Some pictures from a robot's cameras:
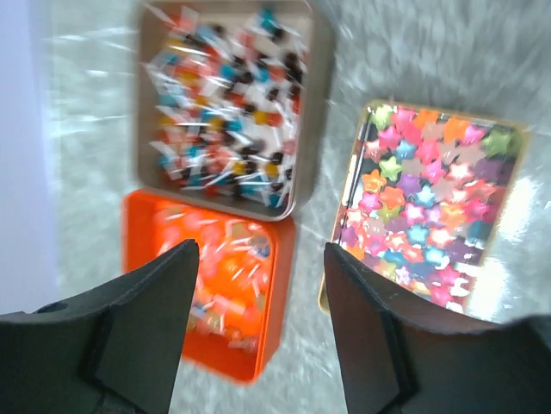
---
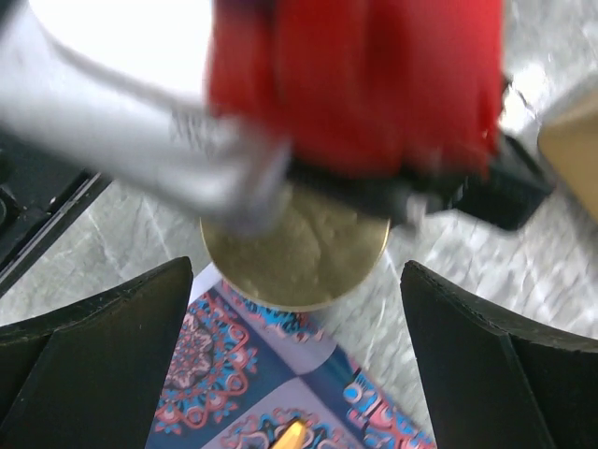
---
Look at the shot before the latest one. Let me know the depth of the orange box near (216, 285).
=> approximately 409 millimeters
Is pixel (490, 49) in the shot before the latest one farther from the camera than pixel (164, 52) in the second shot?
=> yes
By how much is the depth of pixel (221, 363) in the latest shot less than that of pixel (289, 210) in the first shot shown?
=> 72 millimeters
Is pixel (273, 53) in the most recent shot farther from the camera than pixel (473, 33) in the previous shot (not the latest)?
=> no
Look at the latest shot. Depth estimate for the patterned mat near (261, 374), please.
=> approximately 229 millimeters
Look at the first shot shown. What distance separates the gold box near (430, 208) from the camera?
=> approximately 301 millimeters
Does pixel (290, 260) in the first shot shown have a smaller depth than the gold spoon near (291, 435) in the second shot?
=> no
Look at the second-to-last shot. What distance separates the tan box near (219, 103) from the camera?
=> approximately 358 millimeters
